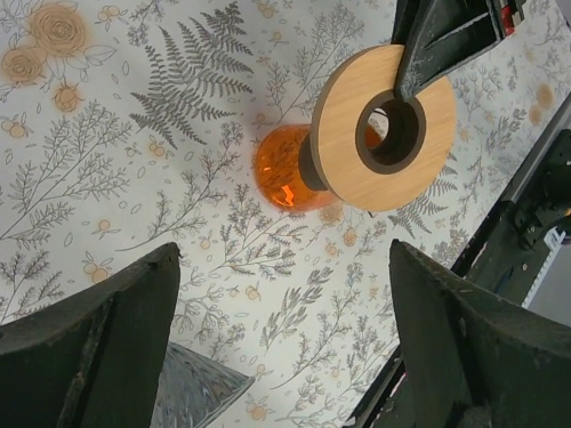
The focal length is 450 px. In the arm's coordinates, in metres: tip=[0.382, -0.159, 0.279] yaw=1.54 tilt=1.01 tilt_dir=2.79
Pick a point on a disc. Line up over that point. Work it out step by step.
Disc: at (379, 178)
Where the gripper would land: (149, 237)
Offset right in the picture ≈ 0.140 m
Offset up in the picture ≈ 0.043 m
Picture right, in the arm's axes = (cos(yaw), sin(yaw)) = (cos(1.54), sin(1.54)) = (0.031, 1.000)
Picture up, in the arm's axes = (-sin(yaw), cos(yaw)) = (-1.000, 0.031)
Move = offset right × picture right + offset up × picture up = 0.140 × (0.031, 1.000) + 0.043 × (-1.000, 0.031) = (-0.039, 0.141) m
New position = tip + move = (0.382, -0.159) + (-0.039, 0.141) = (0.343, -0.018) m
Length of the move = √((-0.039)² + 0.141²) = 0.146 m
Lined up before moving (within 0.02 m)? 0.146 ≥ 0.02, so no
